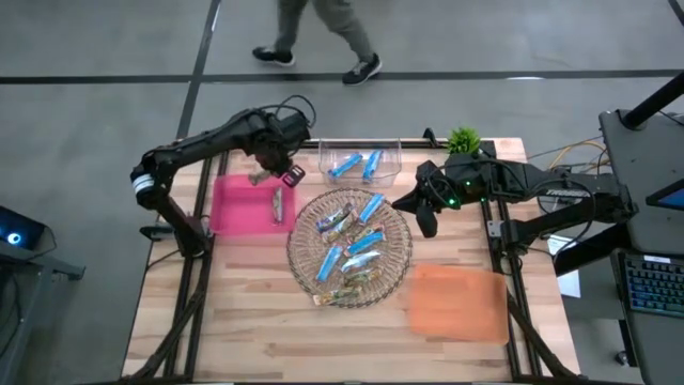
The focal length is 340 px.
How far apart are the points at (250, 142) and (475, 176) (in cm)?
44.0
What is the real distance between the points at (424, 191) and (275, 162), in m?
0.361
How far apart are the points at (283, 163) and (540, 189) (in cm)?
57.8
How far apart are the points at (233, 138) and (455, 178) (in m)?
0.435
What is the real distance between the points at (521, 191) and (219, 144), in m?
0.584
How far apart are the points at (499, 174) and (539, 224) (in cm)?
28.5
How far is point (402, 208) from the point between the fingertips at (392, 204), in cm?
2.6
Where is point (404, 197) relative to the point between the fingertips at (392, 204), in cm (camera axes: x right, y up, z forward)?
2.4, 1.7, -1.6
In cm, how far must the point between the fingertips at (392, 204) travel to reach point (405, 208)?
3.5
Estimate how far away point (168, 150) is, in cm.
66.1
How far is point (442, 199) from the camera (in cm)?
69.9
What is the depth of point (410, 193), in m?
0.760
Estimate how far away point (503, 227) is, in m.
0.922
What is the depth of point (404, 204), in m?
0.751
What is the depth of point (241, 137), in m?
0.677
